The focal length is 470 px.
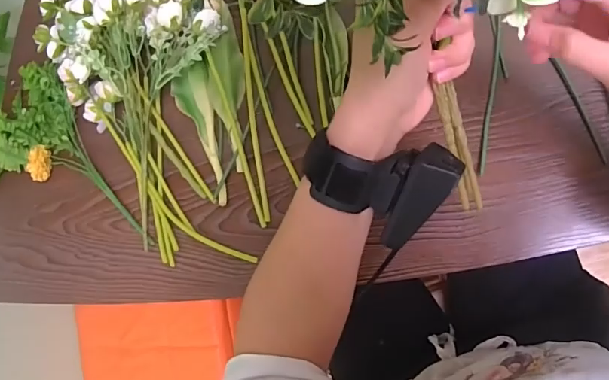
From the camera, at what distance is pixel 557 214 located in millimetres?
338

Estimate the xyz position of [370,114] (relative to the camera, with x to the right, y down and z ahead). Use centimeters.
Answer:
(3.6, -4.1, 24.8)

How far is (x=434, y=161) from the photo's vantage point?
0.267 m

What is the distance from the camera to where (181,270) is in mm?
447

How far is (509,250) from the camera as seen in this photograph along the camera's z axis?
0.352 meters

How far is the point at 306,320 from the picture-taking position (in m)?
0.303

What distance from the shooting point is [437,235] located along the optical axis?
368 millimetres

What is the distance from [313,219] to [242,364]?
0.117 meters

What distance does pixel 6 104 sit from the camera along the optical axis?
600mm

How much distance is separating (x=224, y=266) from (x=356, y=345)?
416 mm

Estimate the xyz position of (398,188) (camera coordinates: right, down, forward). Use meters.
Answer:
(0.057, -0.001, 0.279)

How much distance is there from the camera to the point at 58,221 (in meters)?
0.526

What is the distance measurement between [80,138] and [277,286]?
0.360 metres

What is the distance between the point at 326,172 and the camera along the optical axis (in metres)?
0.266

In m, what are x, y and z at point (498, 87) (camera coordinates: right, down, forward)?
(0.167, -0.089, 0.372)
